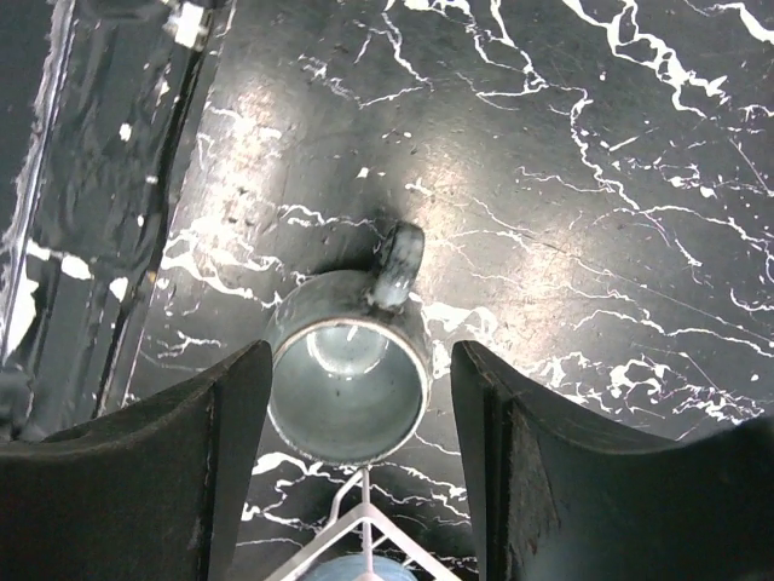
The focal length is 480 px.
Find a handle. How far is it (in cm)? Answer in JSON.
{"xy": [402, 253], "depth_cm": 22.2}
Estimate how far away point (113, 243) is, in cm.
28.9
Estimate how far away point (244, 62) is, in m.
0.26
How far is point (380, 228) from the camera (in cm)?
29.4
